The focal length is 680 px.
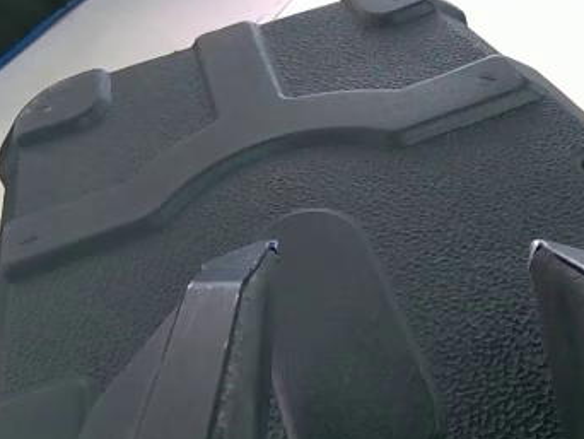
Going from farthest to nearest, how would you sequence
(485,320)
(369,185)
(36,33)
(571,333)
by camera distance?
(36,33) > (369,185) > (485,320) > (571,333)

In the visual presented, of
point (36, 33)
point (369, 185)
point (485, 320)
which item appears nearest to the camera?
point (485, 320)

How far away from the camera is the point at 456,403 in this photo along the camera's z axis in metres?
0.11

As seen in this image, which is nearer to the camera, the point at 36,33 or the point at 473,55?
the point at 473,55

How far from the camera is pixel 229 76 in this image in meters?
0.20

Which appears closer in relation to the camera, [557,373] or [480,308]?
[557,373]

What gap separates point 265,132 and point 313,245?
0.04m

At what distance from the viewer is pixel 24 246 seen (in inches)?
6.41

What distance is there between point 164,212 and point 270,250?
5.3cm

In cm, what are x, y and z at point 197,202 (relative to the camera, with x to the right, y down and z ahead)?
(-2.2, -0.4, 16.2)

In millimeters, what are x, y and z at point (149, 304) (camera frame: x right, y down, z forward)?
(-30, 18, 145)

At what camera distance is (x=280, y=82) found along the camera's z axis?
188 mm

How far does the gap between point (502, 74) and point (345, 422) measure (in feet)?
0.32

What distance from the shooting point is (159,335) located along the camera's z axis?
0.248ft

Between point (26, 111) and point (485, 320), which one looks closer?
point (485, 320)

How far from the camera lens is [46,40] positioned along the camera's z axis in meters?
0.37

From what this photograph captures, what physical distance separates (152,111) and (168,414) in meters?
0.15

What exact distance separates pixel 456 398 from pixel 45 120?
0.506ft

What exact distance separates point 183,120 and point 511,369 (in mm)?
117

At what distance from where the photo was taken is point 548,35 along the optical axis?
10.68 inches

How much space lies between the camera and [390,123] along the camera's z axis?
16.0cm

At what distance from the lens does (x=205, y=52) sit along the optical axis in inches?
8.25

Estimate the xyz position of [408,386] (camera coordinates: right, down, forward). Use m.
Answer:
(0.020, 0.028, 0.112)
